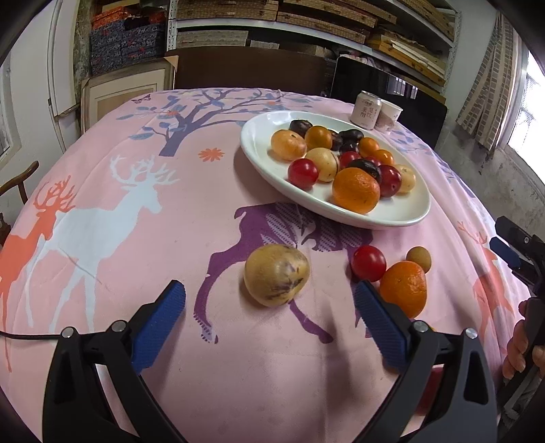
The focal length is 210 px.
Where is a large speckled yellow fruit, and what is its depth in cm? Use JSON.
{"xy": [277, 271], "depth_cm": 11.3}
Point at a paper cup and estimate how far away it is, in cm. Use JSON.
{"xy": [388, 114], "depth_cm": 41.5}
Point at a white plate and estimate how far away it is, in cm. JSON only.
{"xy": [405, 210], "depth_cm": 21.4}
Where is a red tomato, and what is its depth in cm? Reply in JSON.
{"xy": [368, 263], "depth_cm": 14.4}
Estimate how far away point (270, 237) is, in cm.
17.5
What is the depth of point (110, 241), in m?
0.14
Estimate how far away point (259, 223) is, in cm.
18.3
